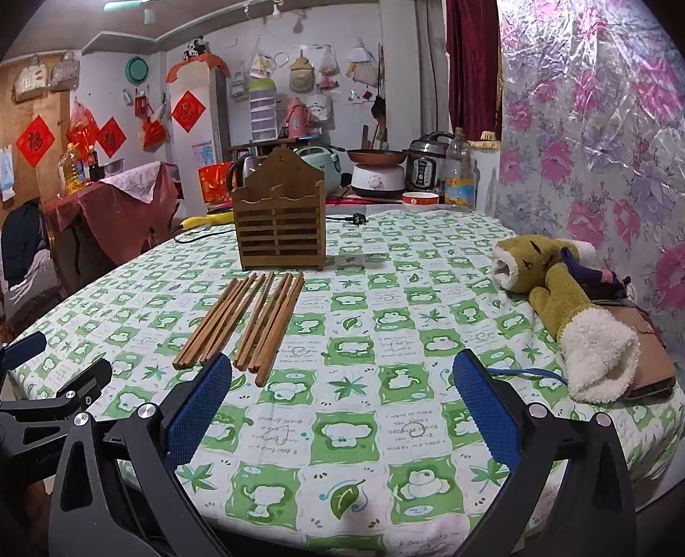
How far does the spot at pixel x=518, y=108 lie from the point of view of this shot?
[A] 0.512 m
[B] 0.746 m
A
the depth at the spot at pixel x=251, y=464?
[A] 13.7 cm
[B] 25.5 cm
A
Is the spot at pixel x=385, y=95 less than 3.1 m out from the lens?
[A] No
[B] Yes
B
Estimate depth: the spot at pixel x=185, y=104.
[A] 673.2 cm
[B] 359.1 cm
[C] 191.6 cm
C
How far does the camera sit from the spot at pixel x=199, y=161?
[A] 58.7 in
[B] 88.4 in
B
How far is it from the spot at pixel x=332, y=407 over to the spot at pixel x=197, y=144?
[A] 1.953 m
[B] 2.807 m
B
